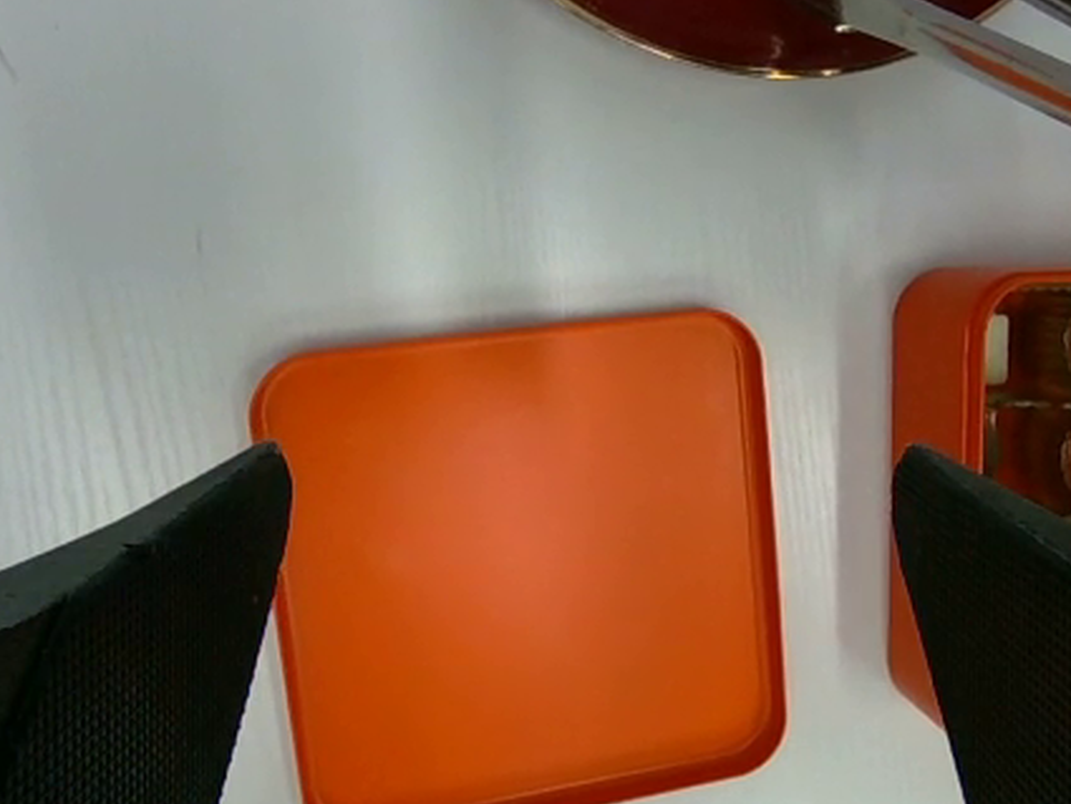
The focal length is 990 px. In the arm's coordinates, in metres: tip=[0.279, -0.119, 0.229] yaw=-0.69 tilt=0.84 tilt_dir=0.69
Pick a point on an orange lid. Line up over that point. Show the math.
Orange lid: at (527, 583)
Going straight down, the gripper lands at: (471, 364)
Gap right in the picture ≈ 0.020 m
Gap up in the picture ≈ -0.083 m
Picture right, in the arm's axes = (cos(yaw), sin(yaw)) = (cos(-0.69), sin(-0.69)) = (0.771, -0.637)
Picture up, in the arm's axes = (-sin(yaw), cos(yaw)) = (0.637, 0.771)
Move = gap right × picture right + gap up × picture up = 0.020 × (0.771, -0.637) + (-0.083) × (0.637, 0.771) = (-0.037, -0.077) m
Goal = tip + move = (0.279, -0.119) + (-0.037, -0.077) = (0.242, -0.196) m
Length of the move = √((-0.037)² + (-0.077)²) = 0.085 m
Lined up to begin with (within 0.02 m)? 0.085 ≥ 0.02, so no
